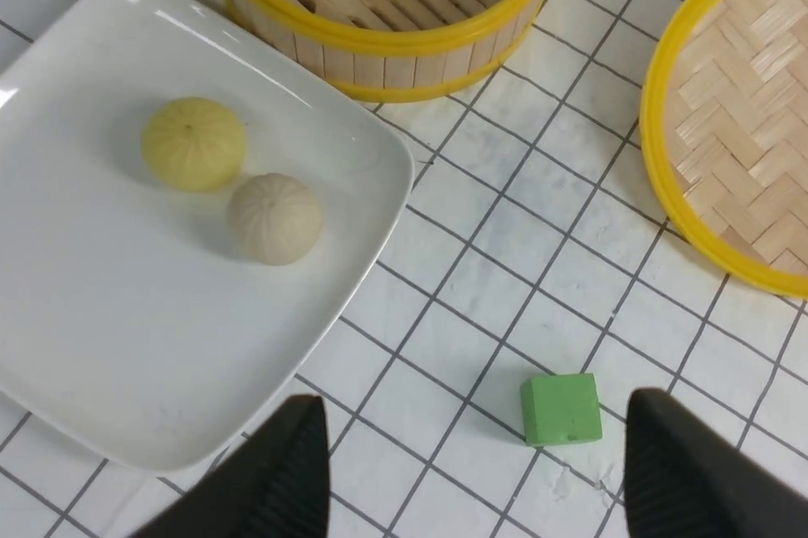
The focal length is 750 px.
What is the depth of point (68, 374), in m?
0.41
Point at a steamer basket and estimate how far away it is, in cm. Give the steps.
Position in the image: (401, 16)
Edges: (236, 21), (531, 21)
Size in pixels = 531 − 236 = 295 px
True size ≈ 18.6 cm
Distance from the camera = focal length × true size / size in pixels = 750 × 18.6 / 295 = 47.3 cm
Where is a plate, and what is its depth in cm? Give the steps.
Position in the image: (76, 279)
Edges: (9, 395), (264, 44)
Size in pixels = √((264 − 9)² + (395 − 44)²) = 434 px
True size ≈ 24.3 cm
Distance from the camera = focal length × true size / size in pixels = 750 × 24.3 / 434 = 42.0 cm
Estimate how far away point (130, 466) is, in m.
0.39
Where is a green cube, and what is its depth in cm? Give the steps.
Position in the image: (559, 398)
Edges: (557, 376), (564, 443)
Size in pixels = √((564 − 557)² + (443 − 376)²) = 67 px
True size ≈ 3.4 cm
Distance from the camera = focal length × true size / size in pixels = 750 × 3.4 / 67 = 38.1 cm
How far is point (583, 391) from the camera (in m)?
0.39
